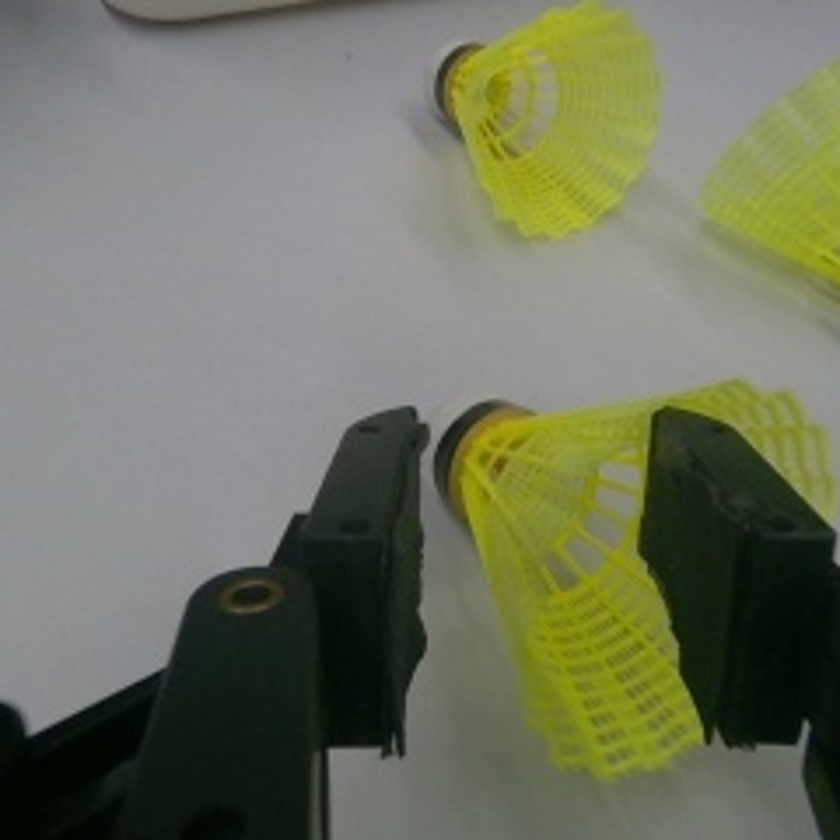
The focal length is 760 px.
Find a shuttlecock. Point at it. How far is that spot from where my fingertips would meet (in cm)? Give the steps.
Where the fingertips would meet: at (530, 478), depth ≈ 11.2 cm
Shuttlecock: at (540, 96), depth ≈ 24.6 cm
Forward = object depth − fingertip depth = 24.6 − 11.2 = 13.4 cm
Right of the fingertips ≈ 1.4 cm
Down from the fingertips ≈ -11.4 cm
Total distance = √(forward² + right² + down²) = √(13.4² + 1.4² + (-11.4)²) = 17.6 cm
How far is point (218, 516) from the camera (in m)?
0.17
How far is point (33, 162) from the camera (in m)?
0.24
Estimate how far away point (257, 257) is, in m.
0.22
